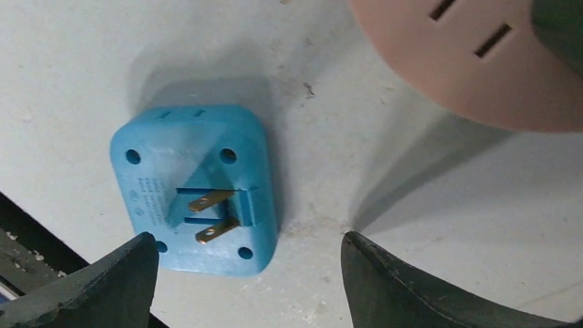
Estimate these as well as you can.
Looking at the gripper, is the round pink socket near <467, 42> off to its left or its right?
Right, judging by the image.
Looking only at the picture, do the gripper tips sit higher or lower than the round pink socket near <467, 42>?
In the picture, the gripper tips appear lower than the round pink socket near <467, 42>.
